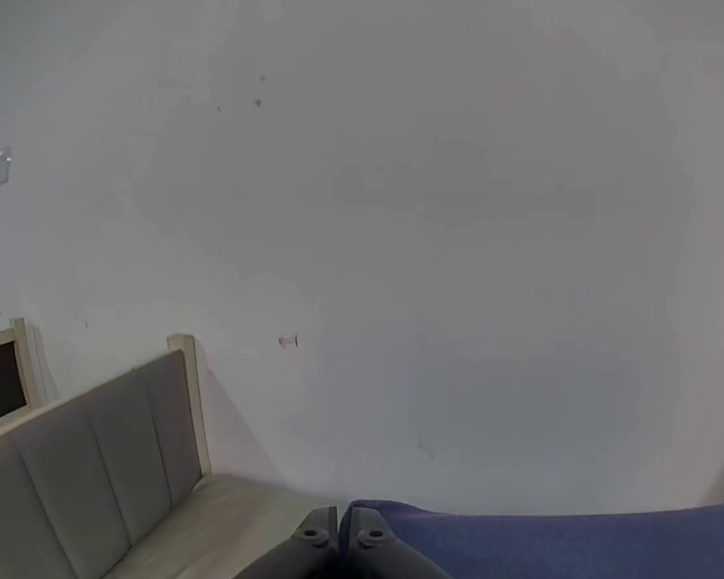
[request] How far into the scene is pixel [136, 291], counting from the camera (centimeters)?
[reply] It's 90.5 centimeters away.
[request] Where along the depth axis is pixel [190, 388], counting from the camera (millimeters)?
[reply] Around 849 millimeters.
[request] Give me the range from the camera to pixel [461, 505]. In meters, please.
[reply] It's roughly 0.768 meters from the lens.
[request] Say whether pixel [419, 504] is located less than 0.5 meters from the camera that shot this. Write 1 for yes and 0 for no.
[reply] 0
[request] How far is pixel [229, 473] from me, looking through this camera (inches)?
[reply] It's roughly 35.4 inches from the lens.
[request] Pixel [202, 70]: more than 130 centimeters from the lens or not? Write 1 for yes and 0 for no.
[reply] 0
